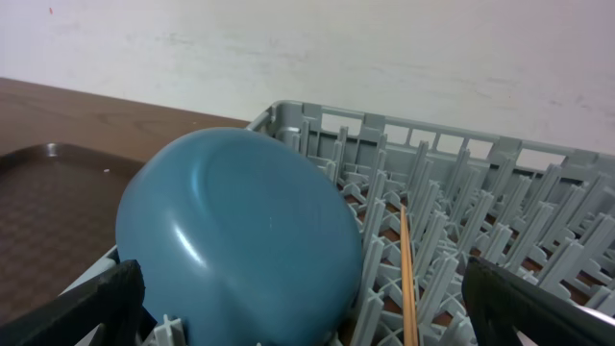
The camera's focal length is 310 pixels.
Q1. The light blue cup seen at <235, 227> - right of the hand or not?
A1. nope

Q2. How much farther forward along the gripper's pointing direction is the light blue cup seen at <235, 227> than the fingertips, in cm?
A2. About 9.0 centimeters, forward only.

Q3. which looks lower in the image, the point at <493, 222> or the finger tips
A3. The finger tips are lower in the image.

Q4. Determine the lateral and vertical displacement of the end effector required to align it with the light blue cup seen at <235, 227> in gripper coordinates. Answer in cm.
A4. Move the gripper 4.3 centimeters left and 4.1 centimeters down.

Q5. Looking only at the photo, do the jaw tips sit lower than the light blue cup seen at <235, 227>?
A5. Yep.

